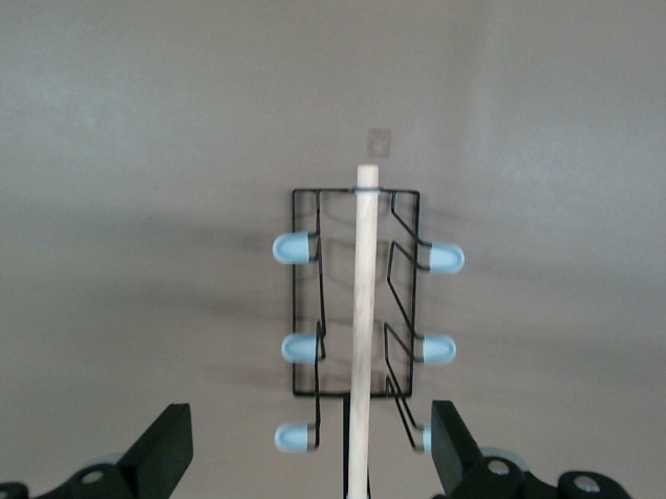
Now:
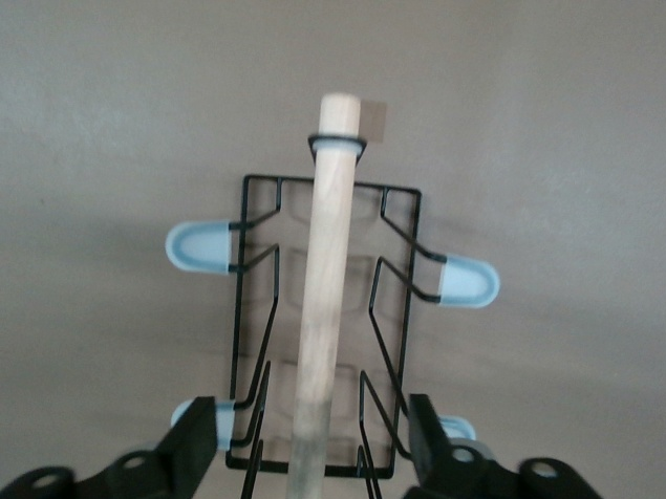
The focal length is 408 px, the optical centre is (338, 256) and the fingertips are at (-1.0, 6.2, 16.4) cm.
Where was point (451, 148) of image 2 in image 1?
[440, 157]
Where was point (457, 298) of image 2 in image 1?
[440, 268]
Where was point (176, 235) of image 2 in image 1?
[277, 244]
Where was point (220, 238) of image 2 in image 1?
[303, 245]
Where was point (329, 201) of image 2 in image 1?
[365, 225]
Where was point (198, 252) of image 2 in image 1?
[290, 254]
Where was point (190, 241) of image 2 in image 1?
[285, 248]
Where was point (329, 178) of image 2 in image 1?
[364, 212]
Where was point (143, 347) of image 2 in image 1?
[229, 316]
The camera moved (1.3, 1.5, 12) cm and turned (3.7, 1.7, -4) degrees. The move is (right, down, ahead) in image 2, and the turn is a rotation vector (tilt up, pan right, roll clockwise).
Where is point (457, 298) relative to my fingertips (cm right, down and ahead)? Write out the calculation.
Match in image 1: (440, 268)
Lens distortion: small
Without the rotation = (440, 268) rotated by (-3.7, -1.7, 4) degrees = (426, 301)
Disparity in x = 426 − 457 = -31 px
Pixels from centre = 426 − 338 = 88 px
Depth = (focal length × move right − pixels from centre × move ahead) / disparity = (408 × 1.3 − 88 × 12) / (-31) = (530.4 − 1056) / (-31) = -525.6 / (-31) = 17.0 cm
Right of the camera = (x − centre x) × depth / focal length = (457 − 338) × 17.0 / 408 = 5.0 cm
Down from the camera = (y − centre y) × depth / focal length = (298 − 256) × 17.0 / 408 = 1.8 cm
From the fingertips = (right, down, depth) − fingertips = (5.0, 1.8, 17.0) − (-1.0, 6.2, 16.4) = (6.0, -4.4, 0.6) cm
Would closing now pinch that exact spot? no
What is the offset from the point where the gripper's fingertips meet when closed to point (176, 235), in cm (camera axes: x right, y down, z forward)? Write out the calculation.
Match in image 1: (277, 244)
Lens distortion: small
Without the rotation = (277, 244) rotated by (-3.7, -1.7, 4) degrees = (265, 266)
Disparity in x = 265 − 176 = 89 px
Pixels from centre = 265 − 338 = -73 px
Depth = (focal length × move right − pixels from centre × move ahead) / disparity = (408 × 1.3 − (-73) × 12) / 89 = (530.4 − (-876)) / 89 = 1406.4 / 89 = 15.8 cm
Right of the camera = (x − centre x) × depth / focal length = (176 − 338) × 15.8 / 408 = -6.3 cm
Down from the camera = (y − centre y) × depth / focal length = (235 − 256) × 15.8 / 408 = -0.8 cm
From the fingertips = (right, down, depth) − fingertips = (-6.3, -0.8, 15.8) − (-1.0, 6.2, 16.4) = (-5.3, -7.0, -0.6) cm
Would closing now pinch that exact spot? no
